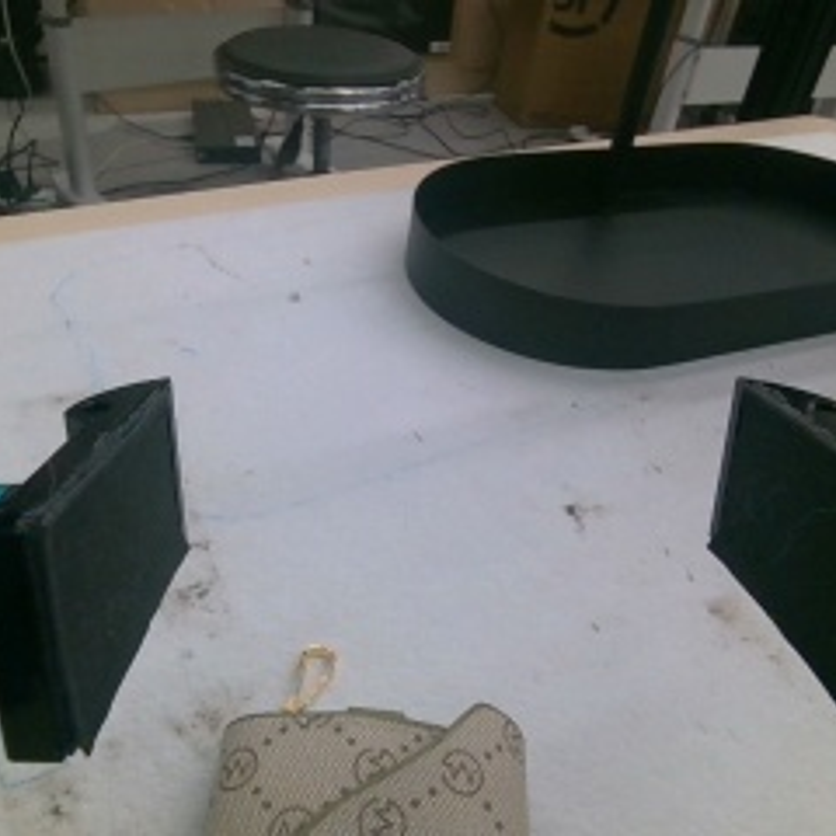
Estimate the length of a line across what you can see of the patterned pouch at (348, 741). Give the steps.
Real size ≈ 6.2 cm
Edges: (221, 741), (524, 741)
Size in the image = 524 − 221 = 303 px
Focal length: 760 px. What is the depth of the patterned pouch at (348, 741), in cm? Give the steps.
Depth = focal length × real size / size in the image = 760 × 6.2 / 303 = 15.6 cm
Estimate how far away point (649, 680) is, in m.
0.195
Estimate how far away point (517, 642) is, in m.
0.201
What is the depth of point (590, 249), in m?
0.389
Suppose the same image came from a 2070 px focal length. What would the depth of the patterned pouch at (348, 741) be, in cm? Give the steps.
Depth = focal length × real size / size in the image = 2070 × 6.2 / 303 = 42.4 cm
